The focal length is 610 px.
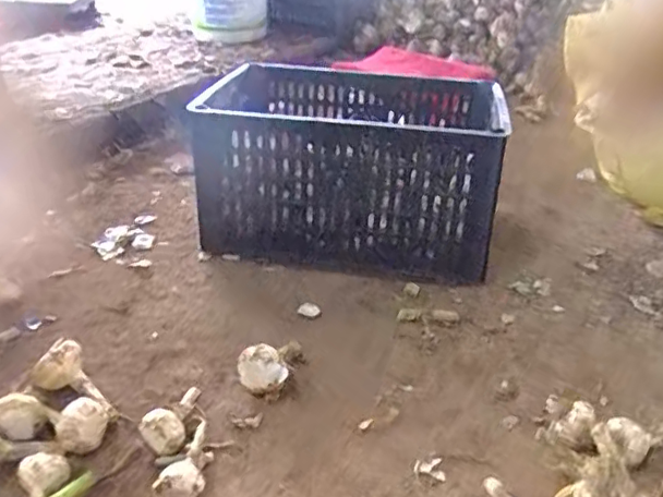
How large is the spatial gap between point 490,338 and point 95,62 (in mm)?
1431

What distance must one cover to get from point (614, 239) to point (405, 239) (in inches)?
15.71

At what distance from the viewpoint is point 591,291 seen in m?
0.898

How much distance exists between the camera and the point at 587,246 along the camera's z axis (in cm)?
103.2

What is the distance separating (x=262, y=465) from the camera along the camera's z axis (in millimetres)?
616

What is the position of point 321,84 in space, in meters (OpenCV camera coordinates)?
(-0.020, -0.312, 1.153)

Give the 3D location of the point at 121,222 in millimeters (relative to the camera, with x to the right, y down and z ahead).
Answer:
(-373, -45, 1077)

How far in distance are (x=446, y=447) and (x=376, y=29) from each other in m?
1.937

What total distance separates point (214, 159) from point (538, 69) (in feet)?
3.959

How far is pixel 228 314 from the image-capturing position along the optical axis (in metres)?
0.845

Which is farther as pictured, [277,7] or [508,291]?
[277,7]

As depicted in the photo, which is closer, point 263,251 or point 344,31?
point 263,251

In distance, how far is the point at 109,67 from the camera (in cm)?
166.8

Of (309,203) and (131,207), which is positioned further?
(131,207)

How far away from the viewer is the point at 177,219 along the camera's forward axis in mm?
1098

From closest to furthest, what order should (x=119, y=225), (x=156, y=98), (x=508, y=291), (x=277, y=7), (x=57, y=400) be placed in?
(x=57, y=400) < (x=508, y=291) < (x=119, y=225) < (x=156, y=98) < (x=277, y=7)

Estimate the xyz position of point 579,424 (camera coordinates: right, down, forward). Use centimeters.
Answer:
(25.3, 17.9, 61.8)

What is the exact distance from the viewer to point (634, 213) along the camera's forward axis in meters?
1.152

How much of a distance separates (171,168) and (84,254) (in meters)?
0.376

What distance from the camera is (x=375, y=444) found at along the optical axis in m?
0.646

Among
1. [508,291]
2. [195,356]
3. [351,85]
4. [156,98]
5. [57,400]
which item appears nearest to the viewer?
[57,400]

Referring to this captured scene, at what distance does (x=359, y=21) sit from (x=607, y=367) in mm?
1904

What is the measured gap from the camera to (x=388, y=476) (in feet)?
1.991
